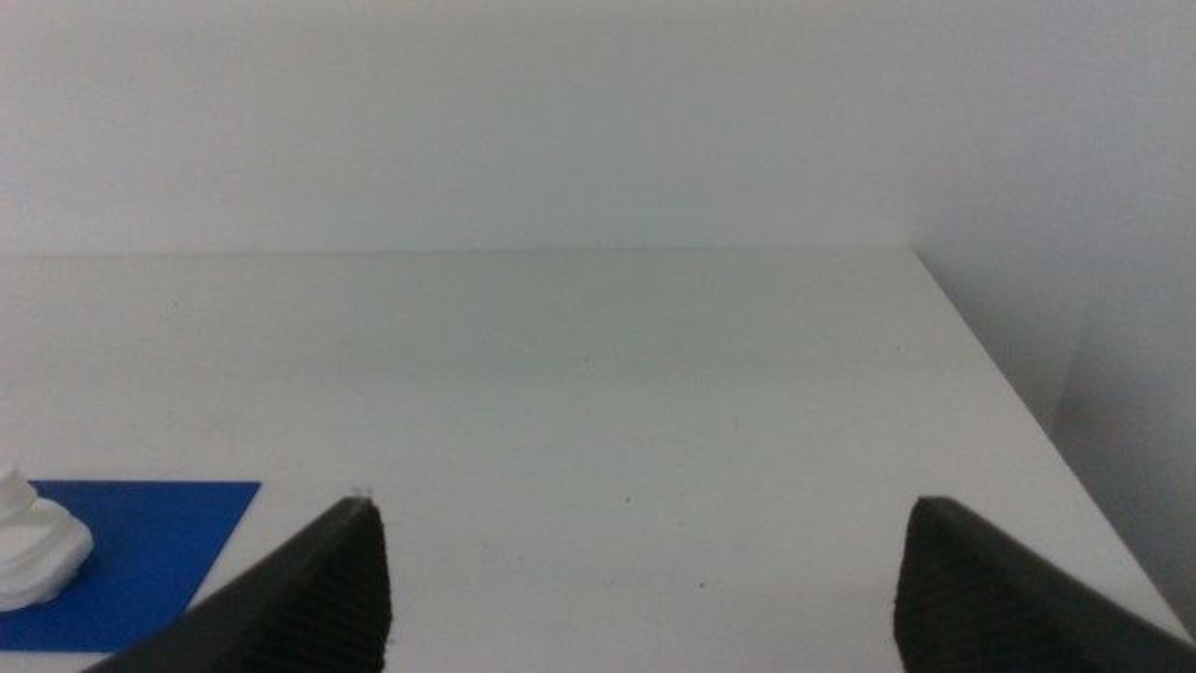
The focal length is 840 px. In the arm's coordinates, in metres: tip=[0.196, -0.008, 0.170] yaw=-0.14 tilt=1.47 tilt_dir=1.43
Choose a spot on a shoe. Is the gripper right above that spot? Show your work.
Shoe: pixel (34, 550)
Where the gripper would land: below the image
Gap right in the image: about -0.229 m
Gap up in the image: about 0.166 m
Image right, in the arm's axes = (cos(yaw), sin(yaw)) = (cos(-0.14), sin(-0.14)) = (0.990, -0.140)
Image up, in the arm's axes = (-sin(yaw), cos(yaw)) = (0.140, 0.990)
Move = gap right * image right + gap up * image up = -0.229 * (0.990, -0.140) + 0.166 * (0.140, 0.990) = (-0.203, 0.196) m
New position = tip + move = (0.196, -0.008) + (-0.203, 0.196) = (-0.007, 0.188) m
Distance to move = sqrt((-0.203)^2 + 0.196^2) = 0.282 m
Lined up (within 0.02 m)? 0.282 >= 0.02, so no
